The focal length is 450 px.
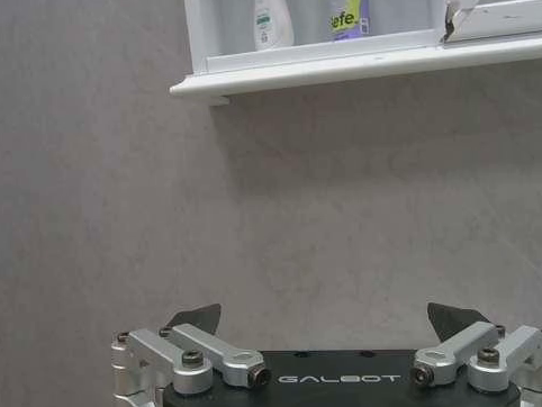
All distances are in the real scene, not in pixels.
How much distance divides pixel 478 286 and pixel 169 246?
0.437m

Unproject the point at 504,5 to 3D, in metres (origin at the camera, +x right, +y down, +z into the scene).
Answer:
(0.232, -0.198, 0.423)

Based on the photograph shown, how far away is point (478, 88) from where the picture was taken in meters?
0.541

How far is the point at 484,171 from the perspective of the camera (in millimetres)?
554

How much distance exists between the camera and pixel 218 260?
640 mm

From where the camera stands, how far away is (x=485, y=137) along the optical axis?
54.8 cm

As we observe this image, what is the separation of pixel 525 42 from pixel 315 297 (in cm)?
40.2

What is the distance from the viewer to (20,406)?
2.435 ft

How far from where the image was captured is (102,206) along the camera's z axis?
66.3 cm

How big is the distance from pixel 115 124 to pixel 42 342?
1.211 ft

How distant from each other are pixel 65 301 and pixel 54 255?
0.074 meters

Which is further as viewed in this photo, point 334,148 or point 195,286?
point 195,286

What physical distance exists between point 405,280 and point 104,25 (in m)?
0.544

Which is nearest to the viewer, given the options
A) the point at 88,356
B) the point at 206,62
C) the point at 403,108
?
the point at 206,62

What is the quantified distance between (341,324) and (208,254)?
0.702 feet

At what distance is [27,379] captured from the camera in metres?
0.732

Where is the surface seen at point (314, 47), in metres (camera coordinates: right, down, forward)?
(0.047, -0.168, 0.477)

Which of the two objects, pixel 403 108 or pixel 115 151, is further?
pixel 115 151

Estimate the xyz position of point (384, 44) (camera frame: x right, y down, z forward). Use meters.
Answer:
(0.120, -0.169, 0.463)

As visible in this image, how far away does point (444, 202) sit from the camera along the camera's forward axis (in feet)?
1.864

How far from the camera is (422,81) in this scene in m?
0.553

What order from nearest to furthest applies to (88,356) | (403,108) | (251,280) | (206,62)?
(206,62), (403,108), (251,280), (88,356)

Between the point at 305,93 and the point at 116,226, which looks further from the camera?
the point at 116,226
